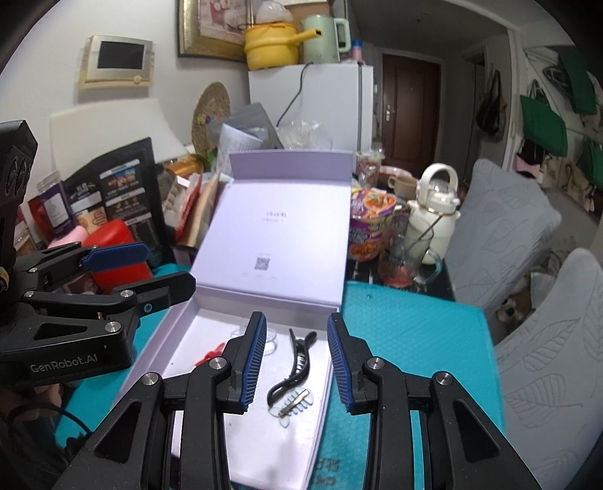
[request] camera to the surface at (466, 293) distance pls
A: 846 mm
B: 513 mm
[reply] B
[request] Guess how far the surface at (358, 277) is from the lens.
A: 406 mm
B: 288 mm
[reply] A
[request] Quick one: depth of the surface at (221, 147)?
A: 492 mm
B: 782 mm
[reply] A
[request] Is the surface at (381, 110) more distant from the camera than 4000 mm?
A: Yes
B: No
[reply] B
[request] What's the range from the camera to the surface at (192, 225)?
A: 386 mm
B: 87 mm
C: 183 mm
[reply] A
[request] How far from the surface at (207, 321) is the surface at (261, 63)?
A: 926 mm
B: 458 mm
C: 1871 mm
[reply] A
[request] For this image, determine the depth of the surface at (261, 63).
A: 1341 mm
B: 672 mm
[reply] B
